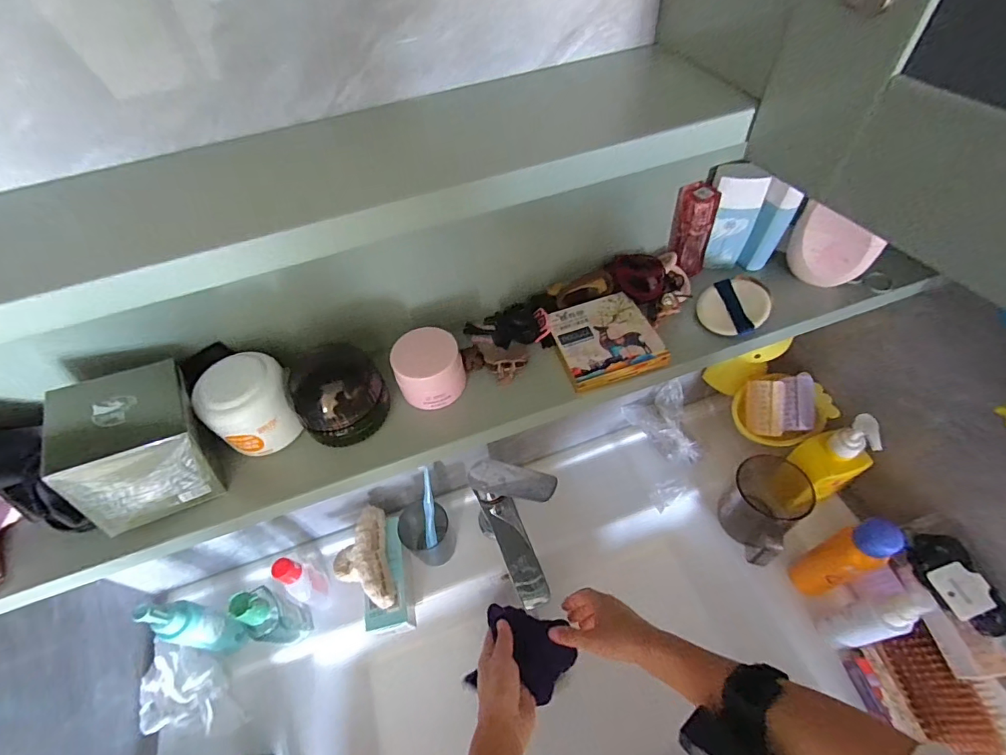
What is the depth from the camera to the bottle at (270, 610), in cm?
50.9
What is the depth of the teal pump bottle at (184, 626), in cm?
49.3
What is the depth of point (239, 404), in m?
0.290
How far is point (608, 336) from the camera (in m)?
0.353
